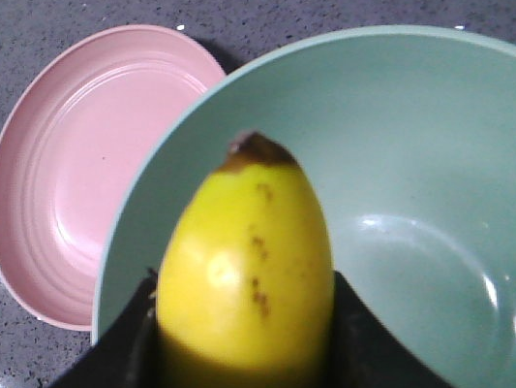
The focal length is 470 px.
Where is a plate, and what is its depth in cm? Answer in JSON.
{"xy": [81, 129], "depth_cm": 35.0}
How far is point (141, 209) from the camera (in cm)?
20.9
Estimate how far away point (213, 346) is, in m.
0.079
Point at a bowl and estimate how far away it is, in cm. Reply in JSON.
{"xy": [403, 119], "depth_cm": 20.1}
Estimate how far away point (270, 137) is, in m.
0.223
